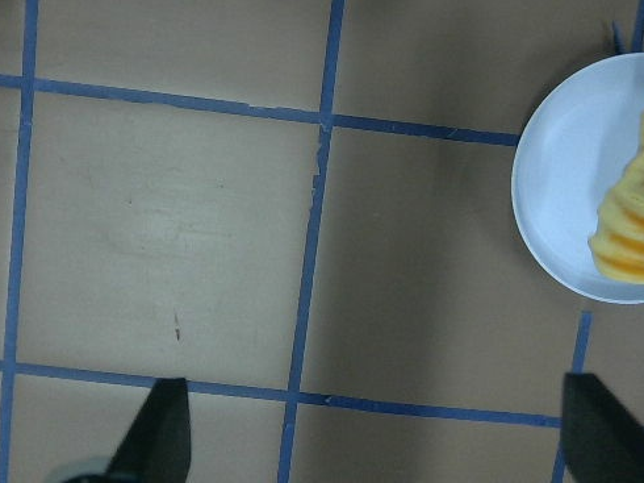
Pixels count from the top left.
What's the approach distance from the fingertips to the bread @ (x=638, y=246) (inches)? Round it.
Estimated 9 in.
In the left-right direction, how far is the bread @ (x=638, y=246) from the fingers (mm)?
189 mm to the right, more or less.
